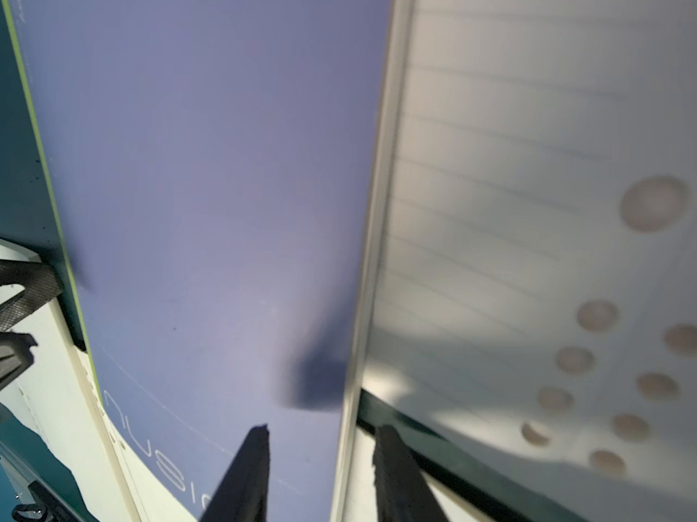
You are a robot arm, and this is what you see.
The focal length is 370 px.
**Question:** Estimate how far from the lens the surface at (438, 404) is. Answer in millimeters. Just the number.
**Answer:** 95

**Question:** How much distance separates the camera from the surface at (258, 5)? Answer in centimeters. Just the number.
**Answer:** 7.2

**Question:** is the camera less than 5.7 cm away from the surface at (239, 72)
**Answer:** no

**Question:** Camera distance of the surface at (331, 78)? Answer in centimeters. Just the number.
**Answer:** 7.3

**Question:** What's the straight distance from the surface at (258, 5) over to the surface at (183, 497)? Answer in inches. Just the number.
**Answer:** 8.6

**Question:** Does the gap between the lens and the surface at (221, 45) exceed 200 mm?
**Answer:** no

